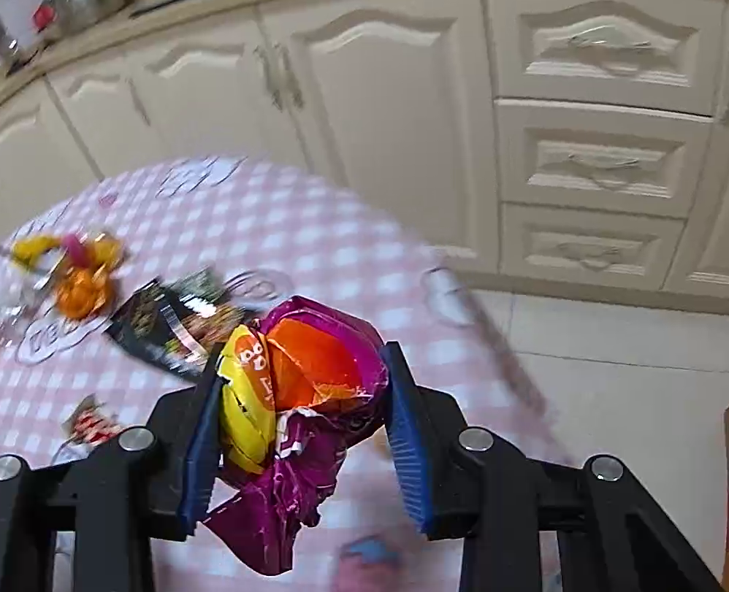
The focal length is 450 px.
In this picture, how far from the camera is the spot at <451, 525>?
2.8 inches
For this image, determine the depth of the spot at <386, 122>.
31.4 inches
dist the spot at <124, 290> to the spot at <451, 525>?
11.2 inches
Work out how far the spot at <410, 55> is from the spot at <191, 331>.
24.8 inches
